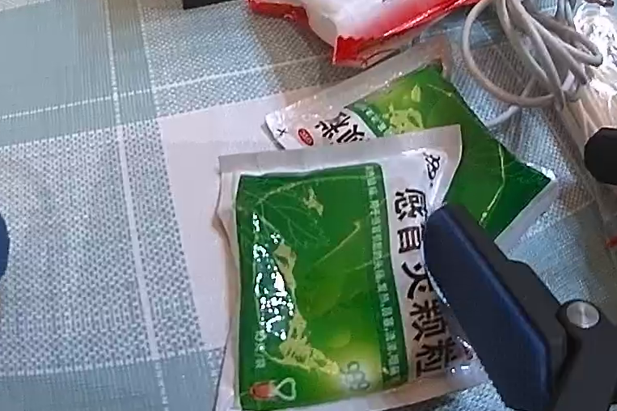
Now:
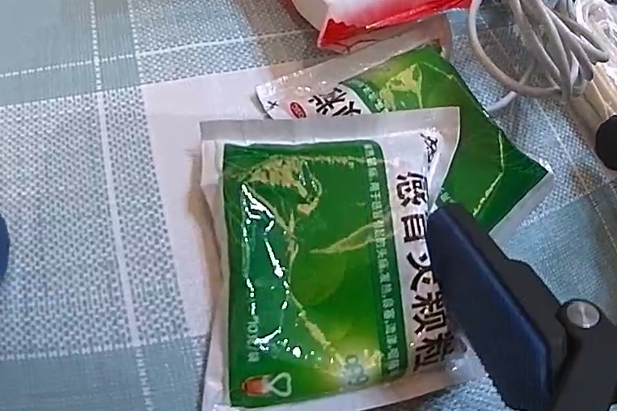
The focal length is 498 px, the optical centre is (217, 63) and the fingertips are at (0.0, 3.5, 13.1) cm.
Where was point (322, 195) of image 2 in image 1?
[324, 212]
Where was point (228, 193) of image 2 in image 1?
[240, 218]
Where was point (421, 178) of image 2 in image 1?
[419, 193]
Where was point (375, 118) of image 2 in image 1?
[379, 142]
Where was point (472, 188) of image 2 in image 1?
[474, 201]
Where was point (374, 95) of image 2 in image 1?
[376, 118]
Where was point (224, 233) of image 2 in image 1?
[237, 255]
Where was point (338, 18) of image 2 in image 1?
[347, 34]
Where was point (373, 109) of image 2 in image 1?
[376, 132]
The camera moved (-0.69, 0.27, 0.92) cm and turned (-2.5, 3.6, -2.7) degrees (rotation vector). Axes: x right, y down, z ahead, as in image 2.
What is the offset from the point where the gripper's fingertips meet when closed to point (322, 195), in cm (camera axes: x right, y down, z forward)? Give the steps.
Match in image 1: (324, 212)
Lens distortion: small
Without the rotation = (324, 212) rotated by (2.5, -3.6, 2.7) degrees = (284, 191)
Parallax in x = 284 − 322 = -38 px
Pixels from centre = 284 − 217 = 67 px
Depth = (focal length × move right − pixels from centre × move ahead) ÷ parallax = (498 × (-0.69) − 67 × 0.92) ÷ (-38) = (-343.62 − 61.64) ÷ (-38) = -405.26 ÷ (-38) = 10.7 cm
Right of the camera ≈ 2.4 cm
Down from the camera ≈ 2.9 cm
From the fingertips = (right, down, depth) − fingertips = (2.4, 2.9, 10.7) − (0.0, 3.5, 13.1) = (2.4, -0.6, -2.4) cm
Would closing now pinch that exact spot? maybe
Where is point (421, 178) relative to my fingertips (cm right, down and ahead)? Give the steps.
Match in image 1: (419, 193)
Lens distortion: large, but it mostly cancels out here
Without the rotation = (419, 193) rotated by (2.5, -3.6, 2.7) degrees = (376, 176)
Parallax in x = 376 − 421 = -45 px
Pixels from centre = 376 − 217 = 159 px
Depth = (focal length × move right − pixels from centre × move ahead) ÷ parallax = (498 × (-0.69) − 159 × 0.92) ÷ (-45) = (-343.62 − 146.28) ÷ (-45) = -489.9 ÷ (-45) = 10.9 cm
Right of the camera ≈ 4.8 cm
Down from the camera ≈ 2.7 cm
From the fingertips = (right, down, depth) − fingertips = (4.8, 2.7, 10.9) − (0.0, 3.5, 13.1) = (4.8, -0.8, -2.2) cm
Would closing now pinch that exact spot? maybe
